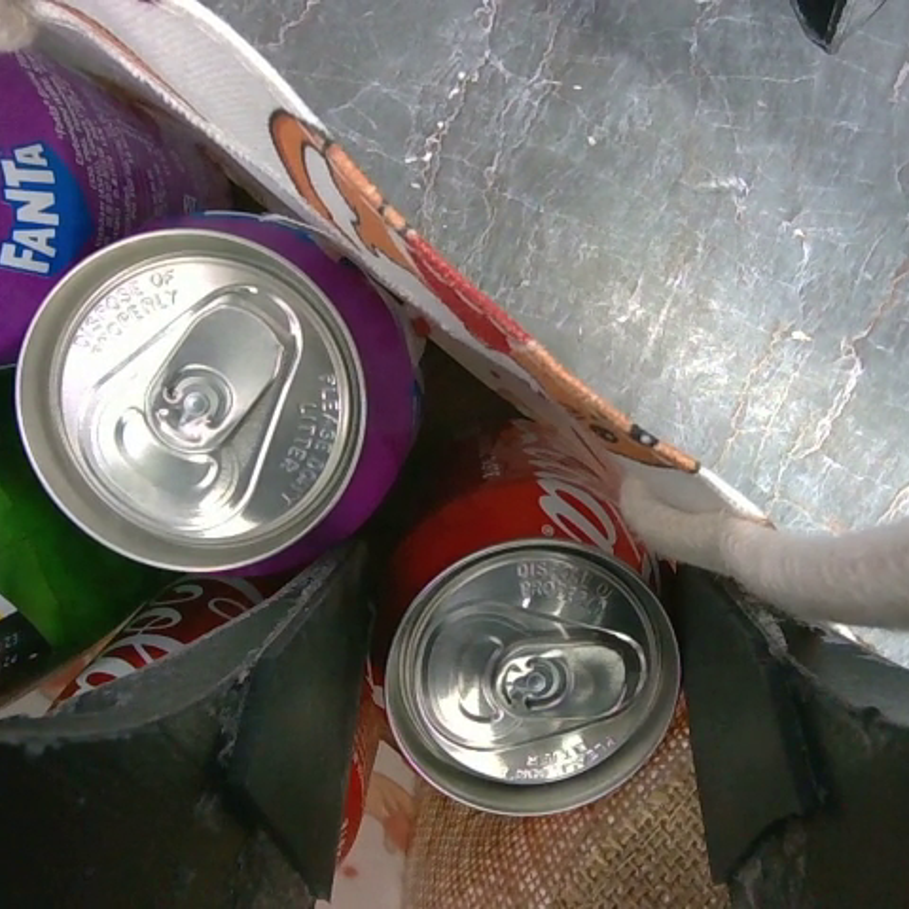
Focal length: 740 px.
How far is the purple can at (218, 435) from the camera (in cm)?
12.2
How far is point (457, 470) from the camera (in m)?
0.17
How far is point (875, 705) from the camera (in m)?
0.07
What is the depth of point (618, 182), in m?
0.23
